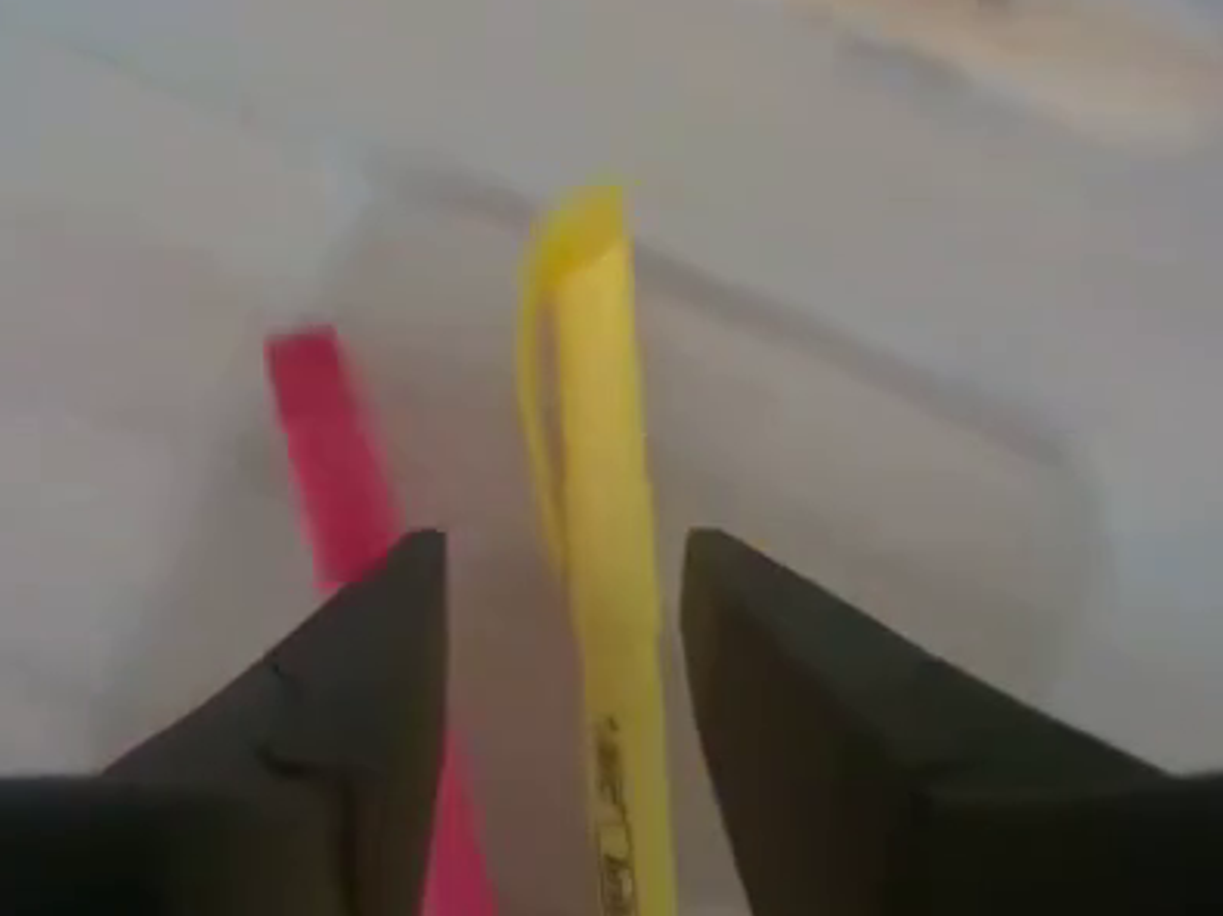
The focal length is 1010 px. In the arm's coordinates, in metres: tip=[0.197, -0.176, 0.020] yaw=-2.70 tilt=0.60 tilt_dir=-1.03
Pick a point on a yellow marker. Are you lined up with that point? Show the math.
Yellow marker: at (592, 502)
Spot straight below the gripper: (569, 586)
Error right in the image: about 0.004 m
Error up in the image: about 0.010 m
Image right, in the arm's axes = (cos(yaw), sin(yaw)) = (cos(-2.70), sin(-2.70)) = (-0.904, -0.427)
Image up, in the arm's axes = (-sin(yaw), cos(yaw)) = (0.427, -0.904)
Move = error right * image right + error up * image up = 0.004 * (-0.904, -0.427) + 0.010 * (0.427, -0.904) = (0.001, -0.011) m
New position = tip + move = (0.197, -0.176) + (0.001, -0.011) = (0.198, -0.187) m
Distance to move = sqrt(0.001^2 + (-0.011)^2) = 0.011 m
Lined up (within 0.02 m)? 0.011 < 0.02, so yes
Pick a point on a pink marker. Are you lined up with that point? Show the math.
Pink marker: at (332, 440)
Spot straight below the gripper: (569, 586)
Error right in the image: about -0.034 m
Error up in the image: about 0.022 m
Image right, in the arm's axes = (cos(yaw), sin(yaw)) = (cos(-2.70), sin(-2.70)) = (-0.904, -0.427)
Image up, in the arm's axes = (-sin(yaw), cos(yaw)) = (0.427, -0.904)
Move = error right * image right + error up * image up = -0.034 * (-0.904, -0.427) + 0.022 * (0.427, -0.904) = (0.040, -0.005) m
New position = tip + move = (0.197, -0.176) + (0.040, -0.005) = (0.237, -0.181) m
Distance to move = sqrt(0.040^2 + (-0.005)^2) = 0.040 m
Lined up (within 0.02 m)? 0.040 >= 0.02, so no
